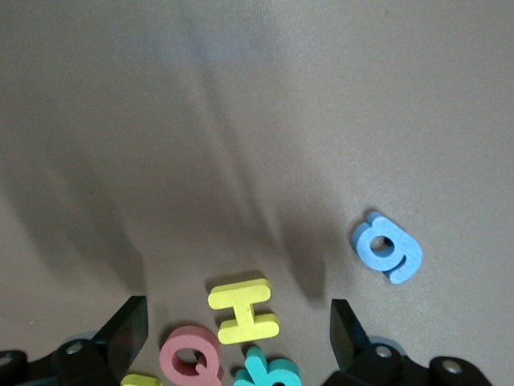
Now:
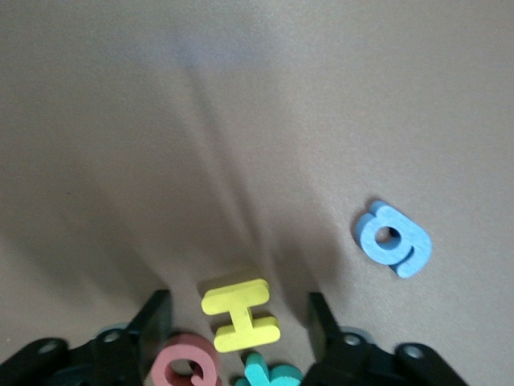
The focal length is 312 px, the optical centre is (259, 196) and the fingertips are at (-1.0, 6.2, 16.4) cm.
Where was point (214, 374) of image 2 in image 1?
[216, 363]
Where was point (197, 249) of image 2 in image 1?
[206, 248]
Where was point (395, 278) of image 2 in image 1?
[388, 283]
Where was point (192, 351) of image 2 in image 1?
[197, 341]
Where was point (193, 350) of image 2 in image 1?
[198, 340]
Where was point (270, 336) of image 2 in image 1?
[269, 331]
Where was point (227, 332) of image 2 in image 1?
[230, 326]
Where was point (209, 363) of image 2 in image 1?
[212, 354]
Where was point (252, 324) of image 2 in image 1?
[254, 319]
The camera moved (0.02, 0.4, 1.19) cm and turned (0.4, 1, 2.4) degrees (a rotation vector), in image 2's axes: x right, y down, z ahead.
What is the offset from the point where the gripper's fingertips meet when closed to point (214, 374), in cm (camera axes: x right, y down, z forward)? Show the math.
Same point in image 1: (216, 363)
Lens distortion: small
Corrected for the turn = (216, 363) rotated by (-0.4, -1, -2.4) degrees = (217, 368)
Shift in y = 368 - 374 = -6 px, too small to triangulate
Depth ≈ 14.9 cm
Right of the camera = (x - centre x) · depth / focal length = (214 - 259) · 14.9 / 312 = -2.1 cm
Down from the camera = (y - centre y) · depth / focal length = (374 - 196) · 14.9 / 312 = 8.5 cm
Offset = (right, down, depth) - fingertips = (-2.1, 8.5, 14.9) - (-1.0, 6.2, 16.4) = (-1.1, 2.3, -1.5) cm
Would the fingertips close on that exact spot? no
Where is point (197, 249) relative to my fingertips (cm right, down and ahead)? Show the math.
Same point in image 1: (206, 248)
Lens distortion: small
Corrected for the turn = (206, 248) rotated by (-0.4, -1, -2.4) degrees = (203, 253)
Shift in x = 203 - 197 = 6 px, too small to triangulate
Depth ≈ 14.5 cm
Right of the camera = (x - centre x) · depth / focal length = (197 - 259) · 14.5 / 312 = -2.9 cm
Down from the camera = (y - centre y) · depth / focal length = (249 - 196) · 14.5 / 312 = 2.5 cm
Offset = (right, down, depth) - fingertips = (-2.9, 2.5, 14.5) - (-1.0, 6.2, 16.4) = (-1.9, -3.7, -1.9) cm
Would the fingertips close on that exact spot? no
